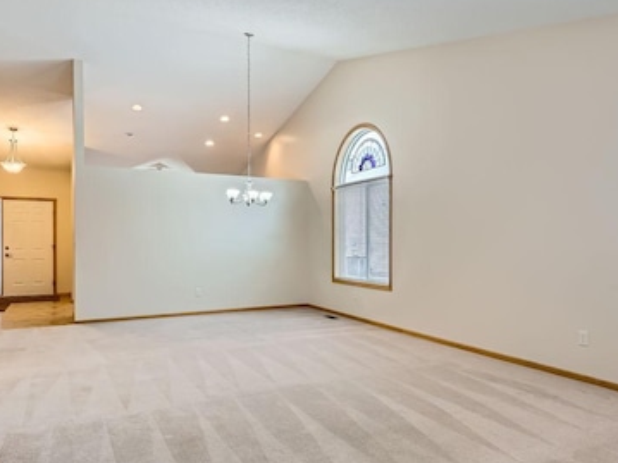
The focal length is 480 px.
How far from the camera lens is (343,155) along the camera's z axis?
778cm

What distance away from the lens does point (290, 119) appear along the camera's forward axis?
9.36 metres

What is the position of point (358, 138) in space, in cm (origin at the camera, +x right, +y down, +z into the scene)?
(78, -143, 754)

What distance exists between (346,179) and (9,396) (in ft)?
17.9

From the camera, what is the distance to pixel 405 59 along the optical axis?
6305 millimetres

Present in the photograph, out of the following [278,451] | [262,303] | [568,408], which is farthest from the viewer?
[262,303]

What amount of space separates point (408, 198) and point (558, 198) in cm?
209

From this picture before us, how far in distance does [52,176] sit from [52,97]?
360cm

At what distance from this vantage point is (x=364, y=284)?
7126 mm

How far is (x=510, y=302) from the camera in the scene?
4800mm

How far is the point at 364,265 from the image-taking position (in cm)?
743

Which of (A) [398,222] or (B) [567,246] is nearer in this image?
(B) [567,246]

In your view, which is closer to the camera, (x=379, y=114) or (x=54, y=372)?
(x=54, y=372)

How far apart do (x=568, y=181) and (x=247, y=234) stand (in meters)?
5.30

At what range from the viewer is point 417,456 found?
8.75ft

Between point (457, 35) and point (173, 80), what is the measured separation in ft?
14.3

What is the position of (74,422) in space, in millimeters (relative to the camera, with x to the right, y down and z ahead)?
(-1556, 1276, 3208)

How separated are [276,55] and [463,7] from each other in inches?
141

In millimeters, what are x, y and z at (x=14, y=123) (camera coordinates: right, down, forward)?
(-5035, -1843, 8511)

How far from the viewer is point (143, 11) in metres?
5.33

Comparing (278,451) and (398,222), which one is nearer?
(278,451)

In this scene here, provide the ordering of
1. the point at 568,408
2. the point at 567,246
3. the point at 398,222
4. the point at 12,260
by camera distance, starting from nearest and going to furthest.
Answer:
the point at 568,408 < the point at 567,246 < the point at 398,222 < the point at 12,260

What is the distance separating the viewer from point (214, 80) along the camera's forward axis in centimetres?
772
